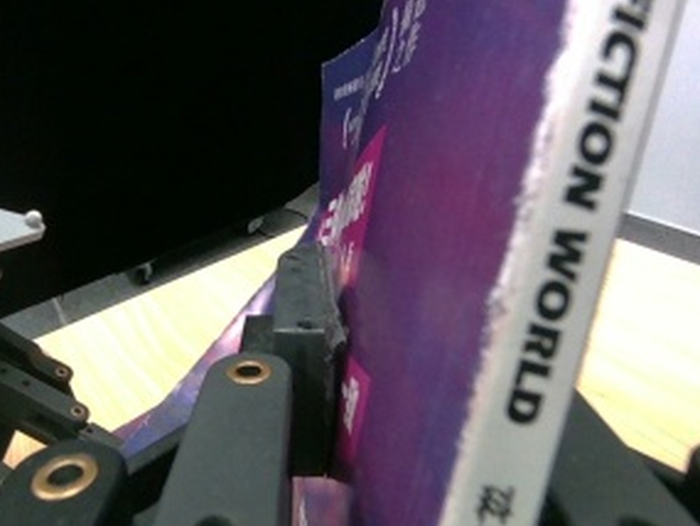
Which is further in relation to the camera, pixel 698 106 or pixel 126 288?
pixel 126 288

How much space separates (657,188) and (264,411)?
163.5 cm

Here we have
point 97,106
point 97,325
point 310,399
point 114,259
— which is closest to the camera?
point 310,399

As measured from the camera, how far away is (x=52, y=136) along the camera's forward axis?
1.18 metres

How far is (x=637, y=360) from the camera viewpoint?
335 millimetres

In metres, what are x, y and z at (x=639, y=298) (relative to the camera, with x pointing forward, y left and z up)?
(0.385, -0.199, -0.024)

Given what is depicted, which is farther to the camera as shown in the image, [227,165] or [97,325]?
[227,165]

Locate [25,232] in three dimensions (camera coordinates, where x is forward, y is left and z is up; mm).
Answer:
(187, 120, 11)

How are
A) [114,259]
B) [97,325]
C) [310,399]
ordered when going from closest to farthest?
[310,399]
[97,325]
[114,259]

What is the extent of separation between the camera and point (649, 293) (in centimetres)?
38.8

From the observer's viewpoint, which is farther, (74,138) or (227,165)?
(227,165)

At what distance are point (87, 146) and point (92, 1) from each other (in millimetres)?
329

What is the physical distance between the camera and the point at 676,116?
135.2 cm

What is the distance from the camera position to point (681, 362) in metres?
0.33

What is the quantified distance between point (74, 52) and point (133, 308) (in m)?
0.97

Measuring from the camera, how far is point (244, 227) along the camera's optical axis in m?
1.75

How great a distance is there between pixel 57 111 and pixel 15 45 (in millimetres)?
162

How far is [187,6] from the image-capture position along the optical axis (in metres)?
1.24

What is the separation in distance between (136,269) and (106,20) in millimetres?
716

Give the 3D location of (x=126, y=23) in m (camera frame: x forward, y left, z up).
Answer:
(1.165, 0.510, 0.548)

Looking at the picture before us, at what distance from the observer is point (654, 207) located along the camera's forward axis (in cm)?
149.1

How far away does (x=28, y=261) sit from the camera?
4.193ft

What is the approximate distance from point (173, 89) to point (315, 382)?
4.561 feet
